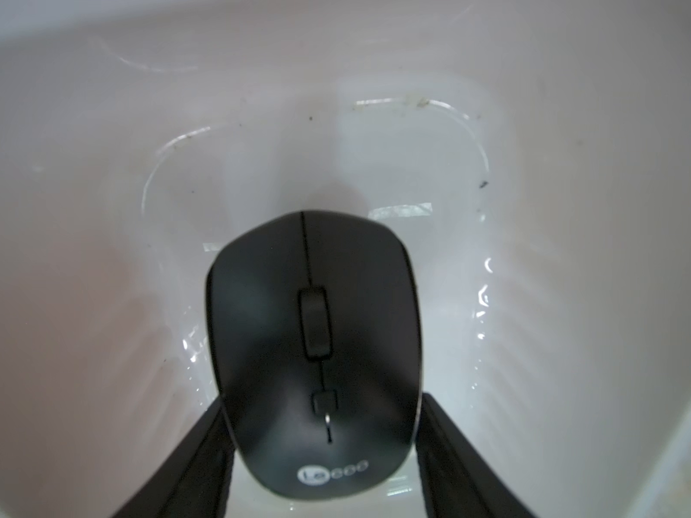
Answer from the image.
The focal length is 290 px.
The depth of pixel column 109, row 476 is 0.088 metres.
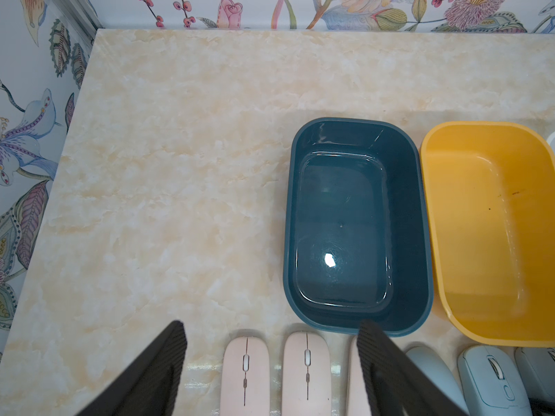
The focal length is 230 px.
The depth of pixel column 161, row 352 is 0.077 metres.
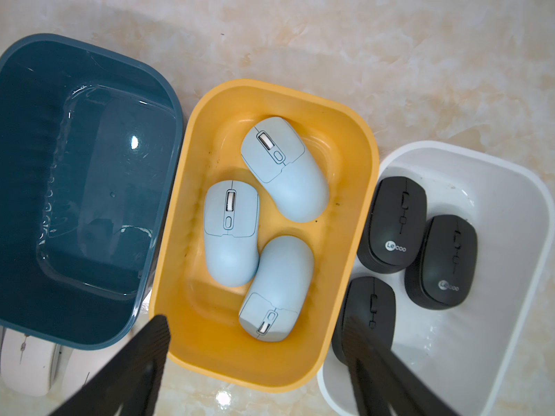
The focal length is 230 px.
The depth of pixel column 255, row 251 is 0.238 metres.
